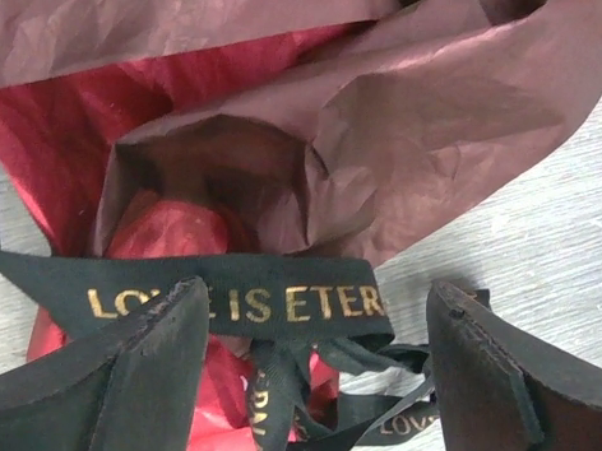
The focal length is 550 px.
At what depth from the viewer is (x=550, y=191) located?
0.935 feet

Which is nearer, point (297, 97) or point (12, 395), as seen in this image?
point (12, 395)

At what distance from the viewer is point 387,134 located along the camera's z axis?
0.469ft

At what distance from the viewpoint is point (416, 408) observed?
0.261 metres

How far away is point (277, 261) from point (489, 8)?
0.275 feet

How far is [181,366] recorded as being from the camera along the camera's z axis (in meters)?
0.124

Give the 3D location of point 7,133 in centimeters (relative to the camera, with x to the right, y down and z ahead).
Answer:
(-7.8, -2.5, 14.9)

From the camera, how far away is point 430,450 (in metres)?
0.299

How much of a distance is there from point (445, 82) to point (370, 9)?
3.0cm

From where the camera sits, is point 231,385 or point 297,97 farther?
point 231,385

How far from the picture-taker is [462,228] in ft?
0.899

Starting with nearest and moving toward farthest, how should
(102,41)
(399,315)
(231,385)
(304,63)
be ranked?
(102,41) < (304,63) < (231,385) < (399,315)

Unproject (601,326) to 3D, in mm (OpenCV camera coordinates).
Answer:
(178, 60, 317)

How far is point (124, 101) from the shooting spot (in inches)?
7.12

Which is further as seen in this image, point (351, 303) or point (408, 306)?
point (408, 306)

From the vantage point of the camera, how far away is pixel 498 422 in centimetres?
8.7

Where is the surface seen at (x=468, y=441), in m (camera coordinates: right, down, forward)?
(0.033, 0.042, 0.105)

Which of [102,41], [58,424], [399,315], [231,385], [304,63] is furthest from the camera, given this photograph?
[399,315]

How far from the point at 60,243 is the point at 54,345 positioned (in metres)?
0.043

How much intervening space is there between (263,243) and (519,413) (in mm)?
92

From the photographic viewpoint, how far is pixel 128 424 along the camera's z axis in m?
0.091

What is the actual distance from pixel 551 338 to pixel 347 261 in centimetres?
20.6
